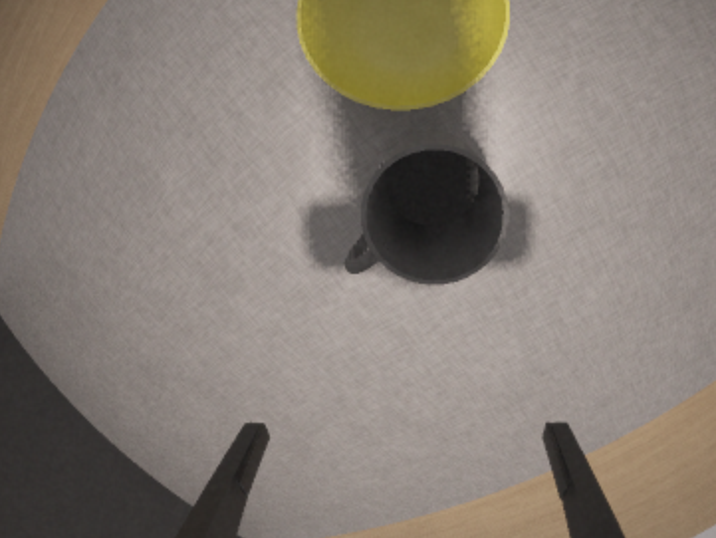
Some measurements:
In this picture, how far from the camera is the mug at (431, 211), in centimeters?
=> 29.7cm
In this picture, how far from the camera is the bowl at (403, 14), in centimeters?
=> 23.4cm
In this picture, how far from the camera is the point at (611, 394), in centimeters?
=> 35.3cm
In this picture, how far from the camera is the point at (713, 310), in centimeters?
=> 28.3cm
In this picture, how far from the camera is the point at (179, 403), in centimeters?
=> 47.2cm
